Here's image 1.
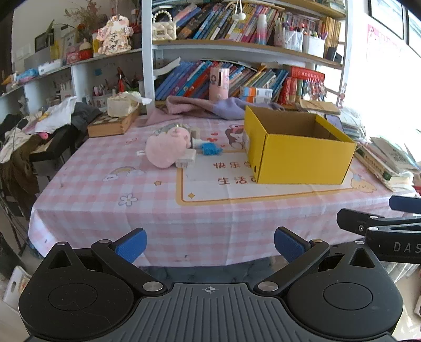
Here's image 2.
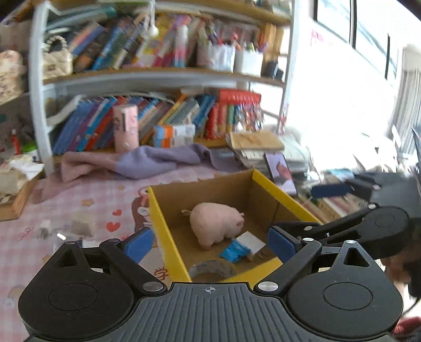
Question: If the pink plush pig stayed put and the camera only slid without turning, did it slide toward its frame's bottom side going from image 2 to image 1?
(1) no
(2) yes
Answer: (2)

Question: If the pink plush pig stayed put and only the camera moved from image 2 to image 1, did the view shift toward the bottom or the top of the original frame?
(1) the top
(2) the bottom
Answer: (2)

